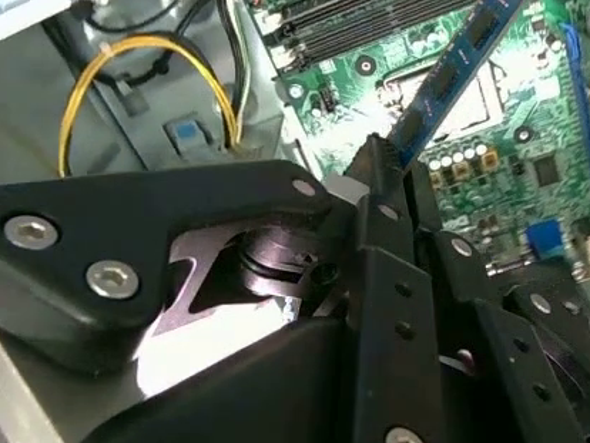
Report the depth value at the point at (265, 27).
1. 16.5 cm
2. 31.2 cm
2
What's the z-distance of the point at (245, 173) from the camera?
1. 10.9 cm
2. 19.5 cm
1
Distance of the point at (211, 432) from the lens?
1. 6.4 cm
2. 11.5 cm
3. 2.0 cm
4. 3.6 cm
1
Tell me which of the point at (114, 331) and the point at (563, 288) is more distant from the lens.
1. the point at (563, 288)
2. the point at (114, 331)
1
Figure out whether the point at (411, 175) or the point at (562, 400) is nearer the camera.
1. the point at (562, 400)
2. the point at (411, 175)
1
